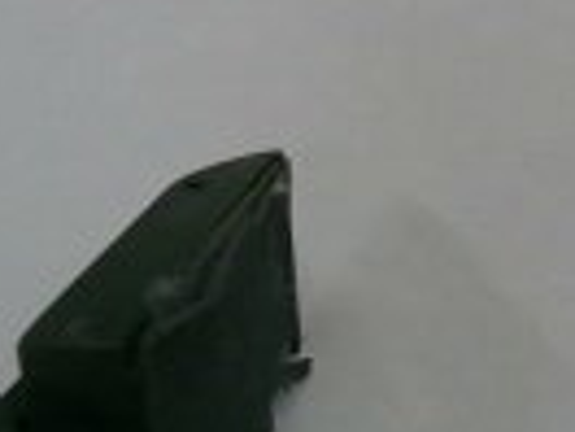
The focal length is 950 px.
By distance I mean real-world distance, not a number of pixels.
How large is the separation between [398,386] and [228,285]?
0.033 meters

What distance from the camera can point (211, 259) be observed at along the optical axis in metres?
0.076

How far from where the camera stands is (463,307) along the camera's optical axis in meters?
0.106

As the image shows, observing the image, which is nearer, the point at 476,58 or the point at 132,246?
the point at 132,246

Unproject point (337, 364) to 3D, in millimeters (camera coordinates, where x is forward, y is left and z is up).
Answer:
(106, -6, -16)

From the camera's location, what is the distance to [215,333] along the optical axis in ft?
0.249

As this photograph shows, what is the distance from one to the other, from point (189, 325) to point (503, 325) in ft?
0.147

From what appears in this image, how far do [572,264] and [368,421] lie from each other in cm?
2.8

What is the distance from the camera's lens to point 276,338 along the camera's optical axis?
0.293ft

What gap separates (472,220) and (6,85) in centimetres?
6.3

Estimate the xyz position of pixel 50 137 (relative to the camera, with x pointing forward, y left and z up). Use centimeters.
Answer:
(12.9, 2.8, 1.0)

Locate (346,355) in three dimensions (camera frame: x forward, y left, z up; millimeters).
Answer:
(107, -7, -15)

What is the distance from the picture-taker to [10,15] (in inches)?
5.49

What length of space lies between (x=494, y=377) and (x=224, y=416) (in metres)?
0.036

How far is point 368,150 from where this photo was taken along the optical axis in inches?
4.64

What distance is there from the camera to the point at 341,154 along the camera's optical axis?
0.118 metres

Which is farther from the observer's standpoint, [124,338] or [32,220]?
[32,220]

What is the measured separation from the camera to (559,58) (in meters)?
0.118

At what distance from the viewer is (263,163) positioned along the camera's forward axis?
0.092 meters
